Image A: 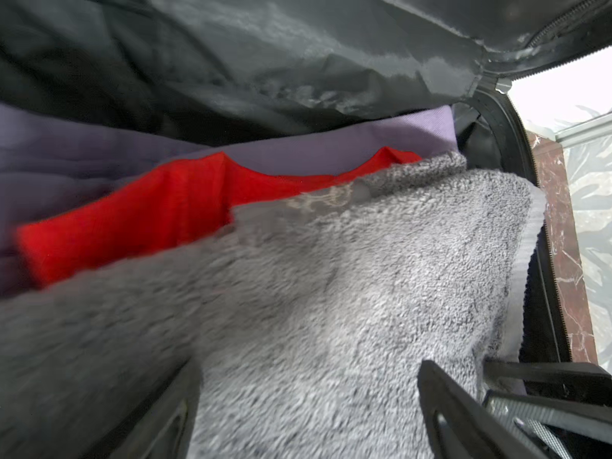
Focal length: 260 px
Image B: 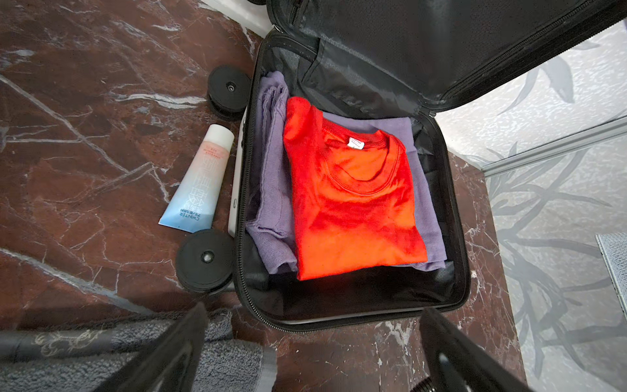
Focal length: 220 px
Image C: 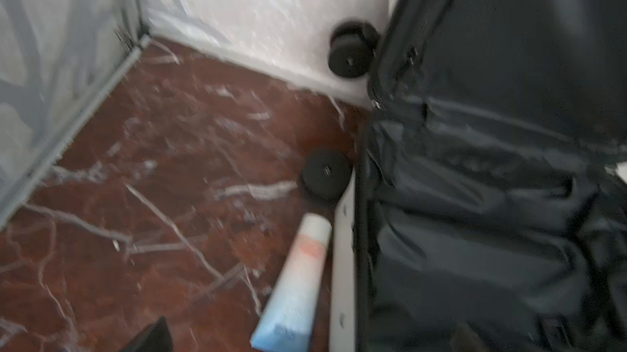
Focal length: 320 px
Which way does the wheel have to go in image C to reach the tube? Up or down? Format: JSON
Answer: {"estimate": "down"}
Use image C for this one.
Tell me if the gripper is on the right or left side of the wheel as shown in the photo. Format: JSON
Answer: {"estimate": "left"}
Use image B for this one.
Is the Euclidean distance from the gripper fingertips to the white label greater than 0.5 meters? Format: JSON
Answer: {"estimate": false}
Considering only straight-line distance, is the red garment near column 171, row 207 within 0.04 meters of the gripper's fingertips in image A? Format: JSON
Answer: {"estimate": false}
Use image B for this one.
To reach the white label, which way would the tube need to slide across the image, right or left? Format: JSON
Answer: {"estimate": "right"}
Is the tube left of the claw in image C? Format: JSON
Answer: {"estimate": true}
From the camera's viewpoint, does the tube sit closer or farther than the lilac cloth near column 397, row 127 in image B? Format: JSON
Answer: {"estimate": "closer"}
